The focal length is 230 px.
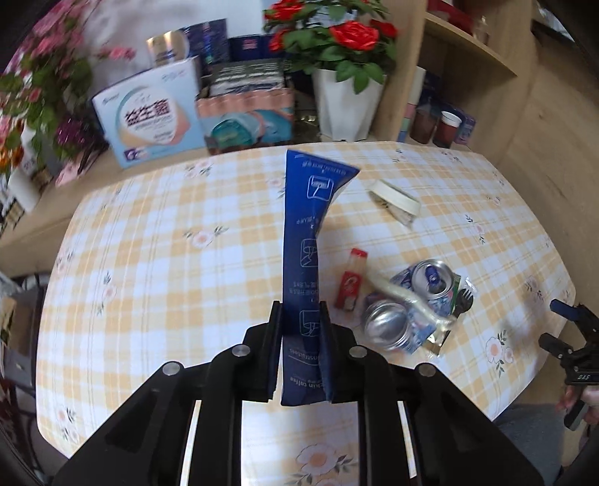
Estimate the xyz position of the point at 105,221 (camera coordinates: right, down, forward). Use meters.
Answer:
(-0.365, -0.052, 0.322)

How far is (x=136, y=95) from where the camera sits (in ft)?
1.09

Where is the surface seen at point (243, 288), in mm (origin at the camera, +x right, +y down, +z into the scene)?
(-64, 47, 263)

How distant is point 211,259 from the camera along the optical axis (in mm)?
285

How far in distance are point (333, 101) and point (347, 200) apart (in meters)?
0.25

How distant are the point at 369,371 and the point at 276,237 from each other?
25.4 centimetres

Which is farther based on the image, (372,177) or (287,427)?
(372,177)

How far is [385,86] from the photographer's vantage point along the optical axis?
0.42 metres

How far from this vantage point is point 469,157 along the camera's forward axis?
0.51 meters

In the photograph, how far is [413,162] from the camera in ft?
1.45

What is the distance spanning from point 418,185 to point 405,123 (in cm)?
22.5

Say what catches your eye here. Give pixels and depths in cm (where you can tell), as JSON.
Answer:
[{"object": "flattened dark blue coffee box", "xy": [305, 239]}, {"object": "white round lid", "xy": [395, 196], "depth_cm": 29.0}, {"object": "checked tablecloth", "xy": [150, 262], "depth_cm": 27.7}]

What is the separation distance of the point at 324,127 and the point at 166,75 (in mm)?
399

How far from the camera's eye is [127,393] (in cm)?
17.1

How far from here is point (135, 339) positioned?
213 millimetres

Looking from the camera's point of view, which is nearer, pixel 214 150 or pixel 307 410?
pixel 307 410

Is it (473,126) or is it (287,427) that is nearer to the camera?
(287,427)

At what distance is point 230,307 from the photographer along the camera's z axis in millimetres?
248
